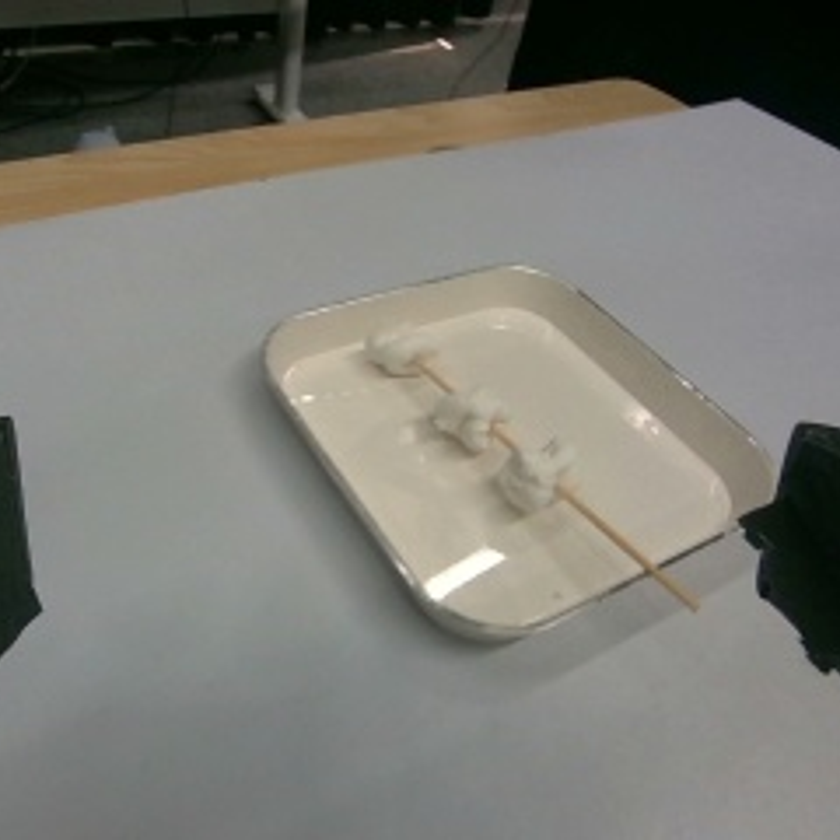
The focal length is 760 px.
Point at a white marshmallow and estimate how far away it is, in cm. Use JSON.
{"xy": [530, 477], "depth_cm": 25.4}
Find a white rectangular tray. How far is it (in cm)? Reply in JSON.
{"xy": [498, 568], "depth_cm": 24.5}
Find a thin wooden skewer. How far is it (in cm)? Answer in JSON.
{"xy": [421, 362], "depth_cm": 30.7}
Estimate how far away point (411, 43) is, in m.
2.270
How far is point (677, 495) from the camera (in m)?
0.275
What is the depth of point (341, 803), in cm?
19.1
